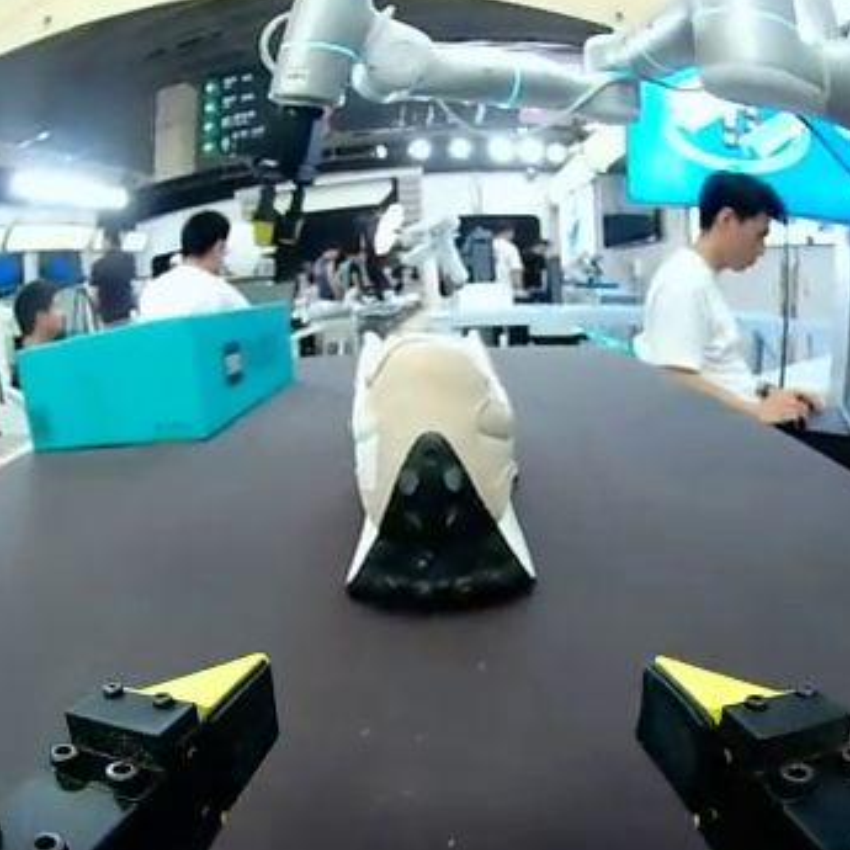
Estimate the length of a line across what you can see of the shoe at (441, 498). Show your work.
Real size ≈ 12.6 cm
Opposite edges: (441, 336), (441, 609)
Size in pixels = 609 - 336 = 273 px
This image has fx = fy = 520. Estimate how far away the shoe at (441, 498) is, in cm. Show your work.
Distance = focal length · real size / size in pixels = 520 · 12.6 / 273 = 24.0 cm
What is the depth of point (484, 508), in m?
0.231
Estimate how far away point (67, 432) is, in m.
0.527
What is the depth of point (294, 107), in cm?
50.7
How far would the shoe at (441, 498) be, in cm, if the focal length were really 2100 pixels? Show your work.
Distance = focal length · real size / size in pixels = 2100 · 12.6 / 273 = 96.9 cm
